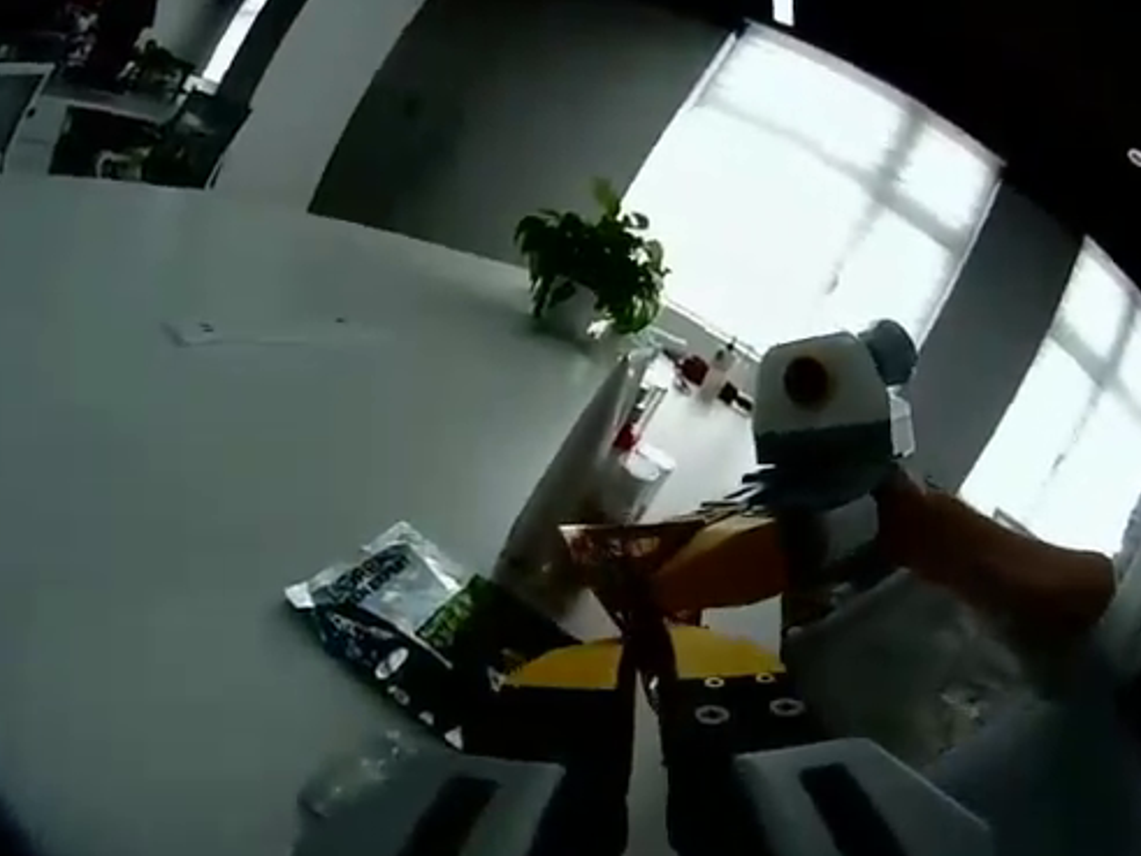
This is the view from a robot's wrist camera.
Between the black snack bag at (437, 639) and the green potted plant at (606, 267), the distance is 93 cm.
